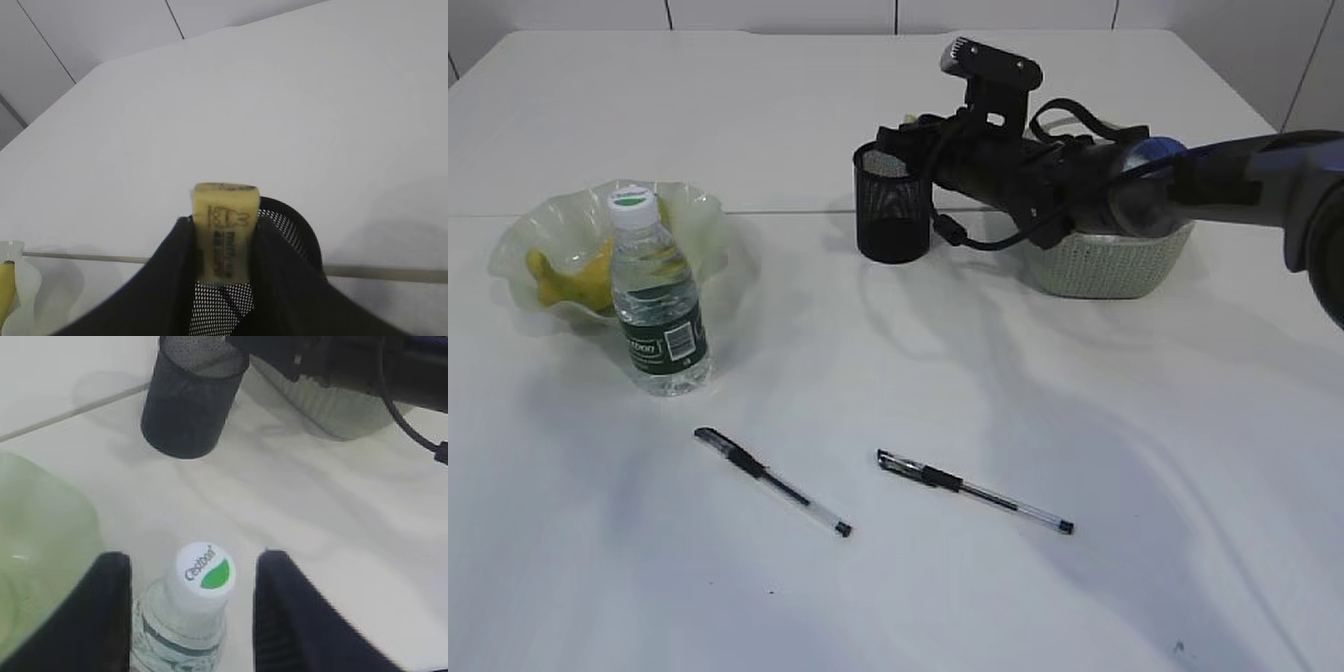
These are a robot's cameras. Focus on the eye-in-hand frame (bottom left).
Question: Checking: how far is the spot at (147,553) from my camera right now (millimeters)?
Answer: 511 mm

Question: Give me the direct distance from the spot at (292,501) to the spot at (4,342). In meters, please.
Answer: 0.34 m

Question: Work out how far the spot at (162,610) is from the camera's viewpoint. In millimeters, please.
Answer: 308 mm

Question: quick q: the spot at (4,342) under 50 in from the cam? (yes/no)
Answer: yes

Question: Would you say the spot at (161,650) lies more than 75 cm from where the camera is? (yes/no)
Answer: no

